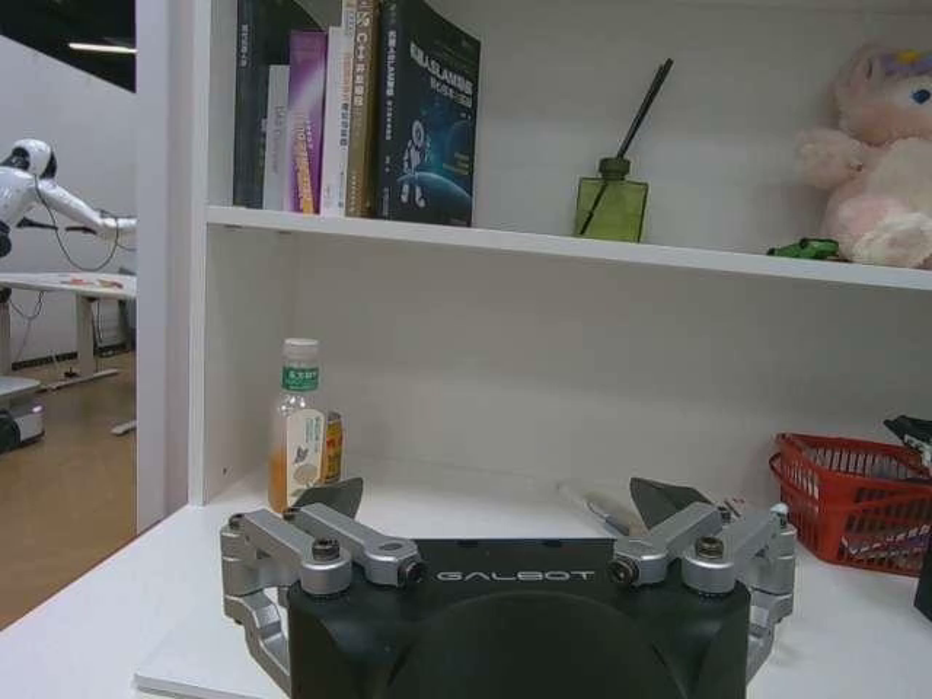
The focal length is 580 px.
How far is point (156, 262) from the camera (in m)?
0.853
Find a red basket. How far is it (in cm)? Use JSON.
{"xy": [859, 513], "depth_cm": 62.1}
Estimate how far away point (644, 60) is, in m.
0.730
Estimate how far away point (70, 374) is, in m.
3.839
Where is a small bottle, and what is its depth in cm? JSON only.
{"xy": [619, 211], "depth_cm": 72.9}
